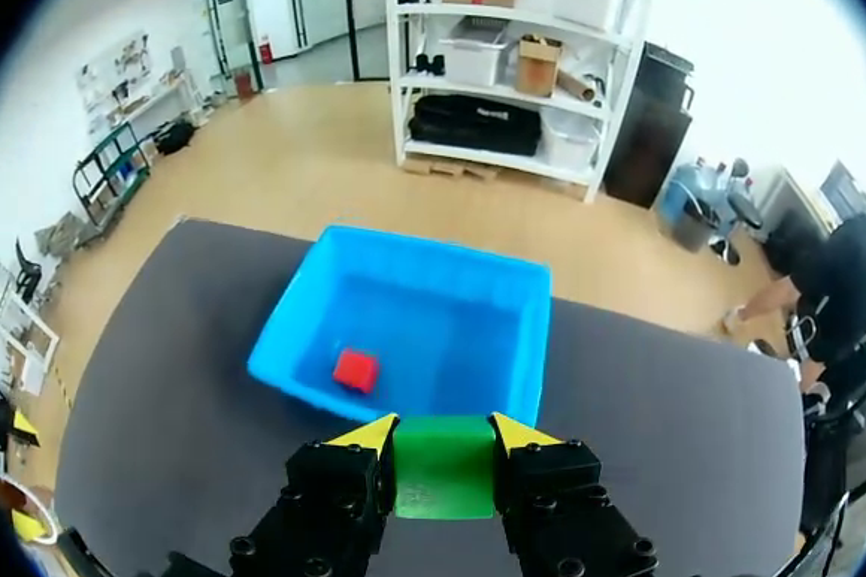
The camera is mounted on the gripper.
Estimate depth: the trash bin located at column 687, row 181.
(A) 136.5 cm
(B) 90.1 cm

(A)

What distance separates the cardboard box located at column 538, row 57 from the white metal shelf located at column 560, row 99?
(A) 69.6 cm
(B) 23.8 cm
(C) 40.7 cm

(B)

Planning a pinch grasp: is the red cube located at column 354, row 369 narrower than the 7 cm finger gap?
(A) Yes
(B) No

(A)

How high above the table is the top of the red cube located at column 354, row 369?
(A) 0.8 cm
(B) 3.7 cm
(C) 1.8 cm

(B)

